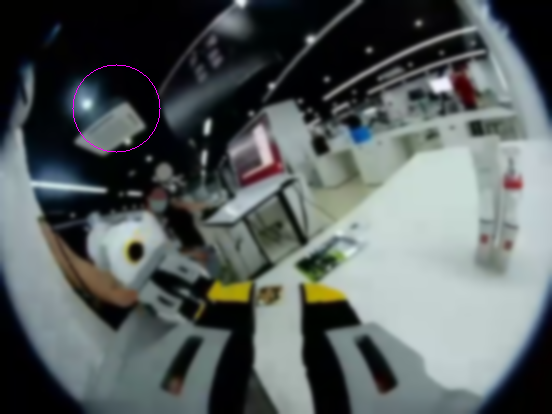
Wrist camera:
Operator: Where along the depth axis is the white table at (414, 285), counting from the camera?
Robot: 0.20 m
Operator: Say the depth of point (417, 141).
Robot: 2.39 m
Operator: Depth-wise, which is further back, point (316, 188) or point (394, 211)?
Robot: point (316, 188)
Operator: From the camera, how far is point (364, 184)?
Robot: 3.06 m
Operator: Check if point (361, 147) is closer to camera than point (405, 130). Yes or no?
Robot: no
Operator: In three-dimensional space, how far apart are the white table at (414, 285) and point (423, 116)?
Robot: 5.59 m
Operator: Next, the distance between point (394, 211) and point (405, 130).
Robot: 2.45 m
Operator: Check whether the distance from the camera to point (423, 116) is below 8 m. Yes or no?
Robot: yes
